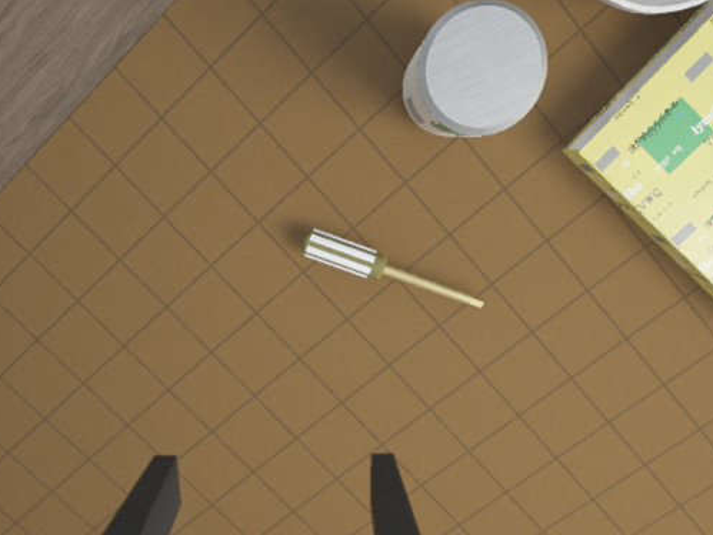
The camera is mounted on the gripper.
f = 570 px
<question>For the log: distance between the can seen at (476, 70) and the book seen at (707, 153)? Round it.</question>
<answer>Roughly 20 cm.</answer>
<question>Between the screwdriver seen at (372, 264) and pixel (616, 190), what's the distance? Round it.</question>
<answer>Roughly 18 cm.</answer>
<question>Camera-to-pixel (120, 331) range? Round it.</question>
<answer>Roughly 46 cm.</answer>
<question>What's the range from the camera to the book seen at (707, 153)? Round it.</question>
<answer>Roughly 39 cm.</answer>
<question>distance from camera to the screwdriver seen at (372, 264)? Round it.</question>
<answer>Roughly 42 cm.</answer>
